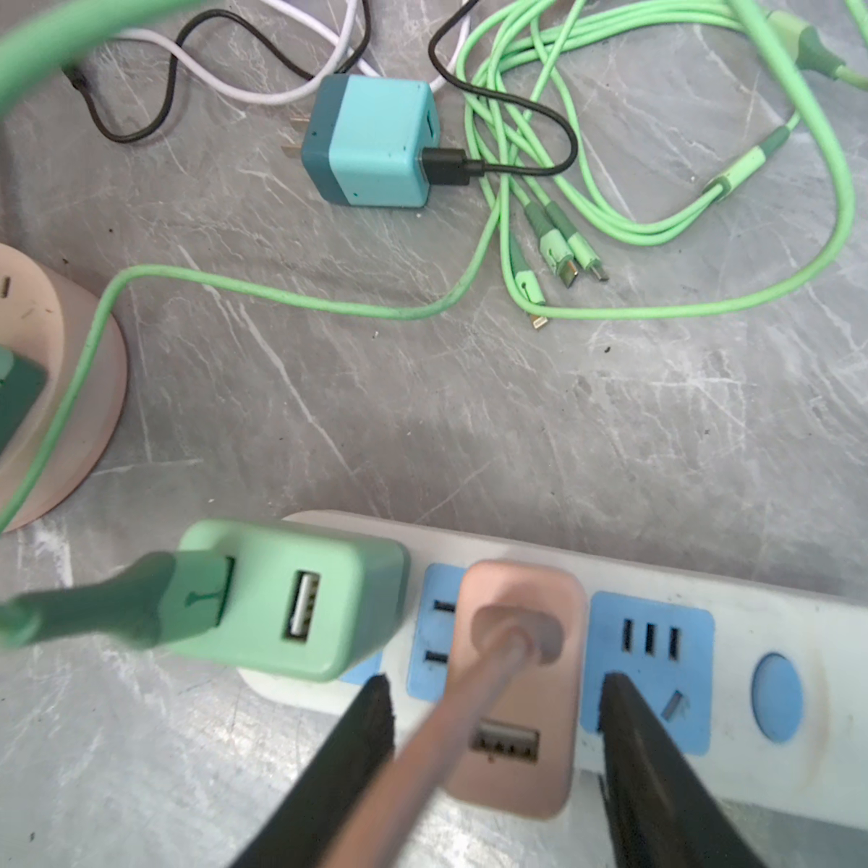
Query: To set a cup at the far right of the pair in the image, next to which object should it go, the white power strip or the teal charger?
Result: the white power strip
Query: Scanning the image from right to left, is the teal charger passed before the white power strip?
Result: no
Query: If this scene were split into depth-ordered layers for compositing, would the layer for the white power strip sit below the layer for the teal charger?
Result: no
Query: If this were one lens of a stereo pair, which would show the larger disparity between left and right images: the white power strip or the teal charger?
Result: the white power strip
